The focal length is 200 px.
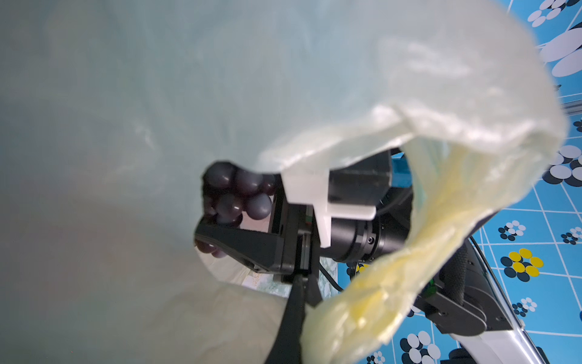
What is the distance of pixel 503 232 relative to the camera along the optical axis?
67.5 cm

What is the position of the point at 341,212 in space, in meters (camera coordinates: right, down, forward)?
(0.018, 0.019, 0.096)

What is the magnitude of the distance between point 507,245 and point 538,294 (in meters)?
0.132

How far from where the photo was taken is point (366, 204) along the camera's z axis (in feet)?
0.281

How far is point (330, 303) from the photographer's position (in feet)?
0.225

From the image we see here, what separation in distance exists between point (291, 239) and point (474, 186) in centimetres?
10.3

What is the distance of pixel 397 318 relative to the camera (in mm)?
63

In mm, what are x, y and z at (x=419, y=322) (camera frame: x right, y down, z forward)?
(391, 484, 689)

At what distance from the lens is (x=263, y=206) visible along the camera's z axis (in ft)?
0.476

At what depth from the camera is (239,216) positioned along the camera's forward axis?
146mm

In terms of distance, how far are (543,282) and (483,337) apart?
681 millimetres

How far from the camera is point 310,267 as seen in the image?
131 mm

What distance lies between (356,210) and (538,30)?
84.3cm

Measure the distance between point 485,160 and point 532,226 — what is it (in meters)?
0.930

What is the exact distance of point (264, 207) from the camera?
0.145 metres

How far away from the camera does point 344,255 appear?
17.7 cm

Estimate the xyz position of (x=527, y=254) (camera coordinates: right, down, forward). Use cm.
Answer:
(69.3, 24.8, 62.7)

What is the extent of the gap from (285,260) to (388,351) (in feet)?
2.743
